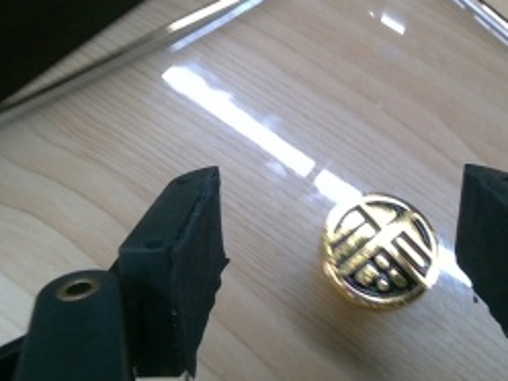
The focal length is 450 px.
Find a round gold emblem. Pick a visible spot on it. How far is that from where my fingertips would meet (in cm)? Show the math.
Where the fingertips would meet: at (337, 191), depth ~ 11.2 cm
Round gold emblem: at (379, 246), depth ~ 14.8 cm
Ahead = object depth - fingertip depth = 14.8 - 11.2 = 3.6 cm
Right of the fingertips ~ 1.7 cm
Down from the fingertips ~ 2.0 cm
Total distance = sqrt(ahead**2 + right**2 + down**2) = sqrt(3.6**2 + 1.7**2 + 2.0**2) = 4.5 cm
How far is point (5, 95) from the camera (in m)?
0.167
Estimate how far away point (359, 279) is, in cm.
14.4
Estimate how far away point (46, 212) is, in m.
0.150
